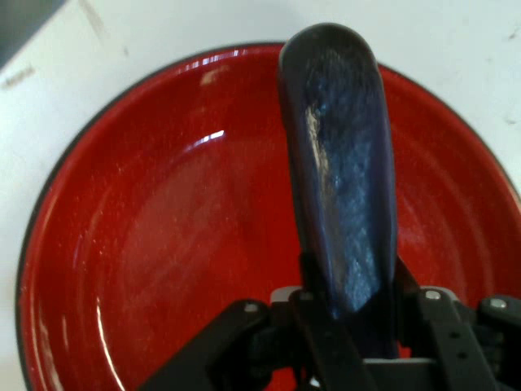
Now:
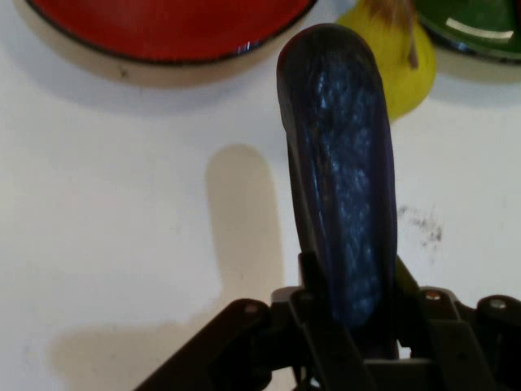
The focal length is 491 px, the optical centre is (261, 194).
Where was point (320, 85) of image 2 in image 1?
moved
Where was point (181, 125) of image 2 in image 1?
out of view
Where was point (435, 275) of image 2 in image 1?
out of view
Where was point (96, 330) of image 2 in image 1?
out of view
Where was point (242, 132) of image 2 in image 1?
out of view
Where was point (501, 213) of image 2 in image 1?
out of view
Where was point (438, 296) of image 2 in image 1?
on the gripper
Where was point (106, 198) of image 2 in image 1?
out of view
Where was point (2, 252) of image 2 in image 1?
out of view
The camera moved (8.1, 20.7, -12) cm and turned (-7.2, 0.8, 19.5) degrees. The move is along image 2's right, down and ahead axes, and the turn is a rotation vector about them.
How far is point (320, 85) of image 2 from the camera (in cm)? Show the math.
Same point in image 1: it moved, so can't triangulate
Depth by eye: about 14.8 cm
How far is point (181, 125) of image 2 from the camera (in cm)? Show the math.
Same point in image 1: out of view, so can't triangulate
Depth by eye: about 35.0 cm
